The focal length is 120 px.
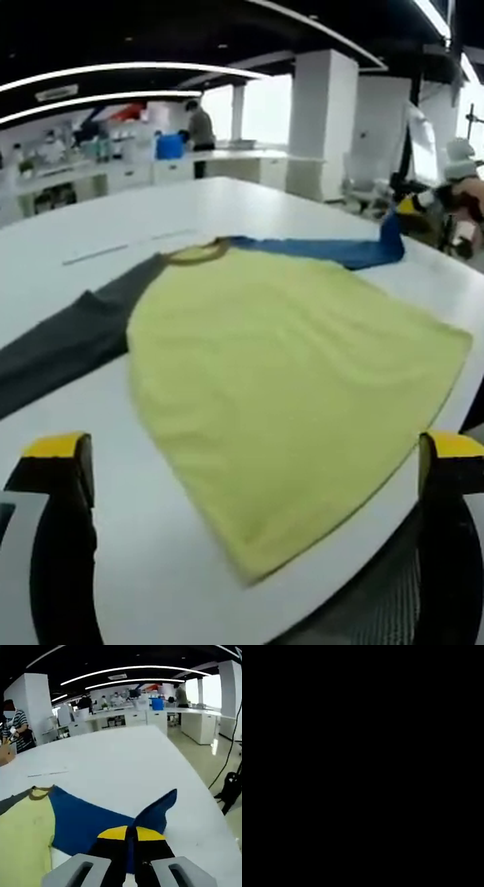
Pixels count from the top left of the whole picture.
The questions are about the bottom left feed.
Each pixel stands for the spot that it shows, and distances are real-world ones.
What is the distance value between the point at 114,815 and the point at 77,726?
2.398 meters

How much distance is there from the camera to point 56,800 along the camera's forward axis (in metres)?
0.307

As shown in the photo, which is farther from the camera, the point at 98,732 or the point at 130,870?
the point at 98,732

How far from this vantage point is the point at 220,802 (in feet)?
3.181

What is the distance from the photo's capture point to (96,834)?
204 mm

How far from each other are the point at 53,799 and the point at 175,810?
331 millimetres

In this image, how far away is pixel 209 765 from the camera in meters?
1.626

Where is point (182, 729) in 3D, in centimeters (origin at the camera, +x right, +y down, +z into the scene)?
(170.8, -103.1, 294.9)

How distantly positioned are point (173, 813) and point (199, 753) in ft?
7.419

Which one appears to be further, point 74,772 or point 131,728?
point 131,728

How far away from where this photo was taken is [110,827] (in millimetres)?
219

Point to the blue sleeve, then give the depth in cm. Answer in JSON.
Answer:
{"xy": [95, 820], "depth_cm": 23.8}

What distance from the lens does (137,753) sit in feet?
1.639

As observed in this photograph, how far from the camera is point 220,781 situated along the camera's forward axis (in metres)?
1.279

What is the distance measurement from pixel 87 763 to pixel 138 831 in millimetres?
432

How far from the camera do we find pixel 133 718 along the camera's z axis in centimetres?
214.0

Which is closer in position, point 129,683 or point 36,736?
point 36,736

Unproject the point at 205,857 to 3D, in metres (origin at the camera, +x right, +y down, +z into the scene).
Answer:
(0.141, 0.155, 0.121)
